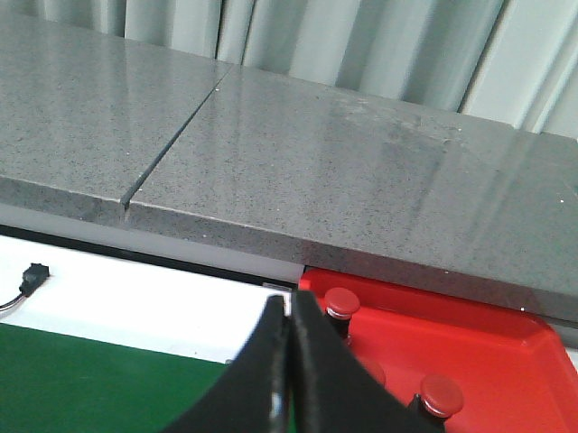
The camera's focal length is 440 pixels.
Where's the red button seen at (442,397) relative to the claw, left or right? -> right
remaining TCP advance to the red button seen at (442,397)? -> 21.2 cm
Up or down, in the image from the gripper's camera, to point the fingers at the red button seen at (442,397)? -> down
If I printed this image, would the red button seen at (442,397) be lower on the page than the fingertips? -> yes
